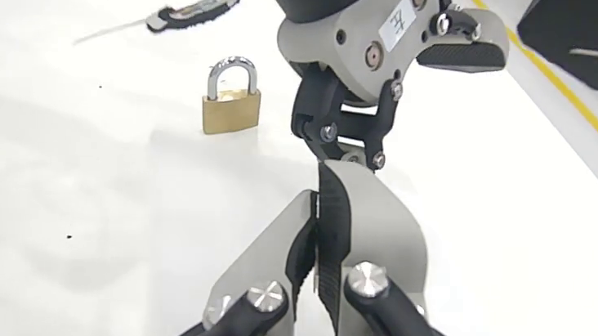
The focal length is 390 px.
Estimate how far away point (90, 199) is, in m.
0.255
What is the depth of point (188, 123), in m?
0.317
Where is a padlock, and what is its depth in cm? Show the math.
Pixel: (229, 109)
Endpoints: (206, 95), (260, 95)
Apparent size = 260 - 206 = 54 px
Real size ≈ 4.2 cm
Distance from the camera = focal length * real size / apparent size = 390 * 4.2 / 54 = 30.3 cm
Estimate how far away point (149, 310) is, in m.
0.212
